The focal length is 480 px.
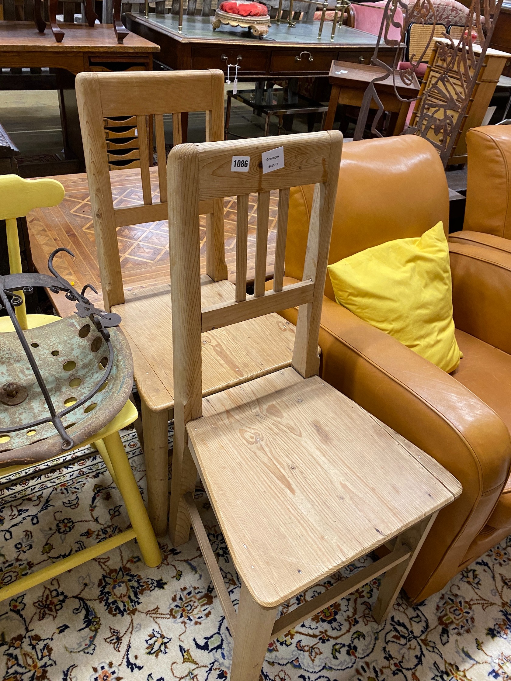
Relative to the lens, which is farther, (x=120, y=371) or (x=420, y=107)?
(x=420, y=107)

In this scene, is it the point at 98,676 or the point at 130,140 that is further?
the point at 130,140

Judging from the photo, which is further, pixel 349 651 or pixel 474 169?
pixel 474 169

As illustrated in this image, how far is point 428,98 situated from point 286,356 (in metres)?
1.42

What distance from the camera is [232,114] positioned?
4.73 meters

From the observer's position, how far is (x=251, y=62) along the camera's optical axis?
10.1ft

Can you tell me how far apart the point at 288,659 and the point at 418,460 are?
0.61m

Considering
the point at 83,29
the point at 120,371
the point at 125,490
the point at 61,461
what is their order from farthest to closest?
the point at 83,29 > the point at 61,461 > the point at 125,490 > the point at 120,371

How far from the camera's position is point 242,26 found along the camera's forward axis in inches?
119

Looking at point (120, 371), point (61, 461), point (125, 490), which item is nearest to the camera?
point (120, 371)

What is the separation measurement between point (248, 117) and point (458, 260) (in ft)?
11.9

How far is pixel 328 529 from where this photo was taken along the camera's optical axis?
0.85 metres

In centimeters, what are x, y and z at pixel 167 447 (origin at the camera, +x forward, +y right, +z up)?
(117, -21, -26)

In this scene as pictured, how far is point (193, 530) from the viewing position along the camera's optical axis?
130 centimetres

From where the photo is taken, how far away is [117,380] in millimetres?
950

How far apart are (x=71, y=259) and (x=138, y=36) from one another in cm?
203

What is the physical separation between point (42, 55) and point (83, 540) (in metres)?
2.31

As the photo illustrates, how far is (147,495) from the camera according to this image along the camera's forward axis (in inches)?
52.2

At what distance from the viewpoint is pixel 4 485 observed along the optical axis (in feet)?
4.45

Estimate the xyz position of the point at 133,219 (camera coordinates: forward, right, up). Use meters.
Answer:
(1.19, -0.30, 0.30)

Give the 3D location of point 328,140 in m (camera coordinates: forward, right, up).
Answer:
(0.89, 0.13, 0.37)

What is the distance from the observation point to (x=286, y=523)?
854 mm

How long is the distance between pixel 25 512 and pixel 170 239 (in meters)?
1.03
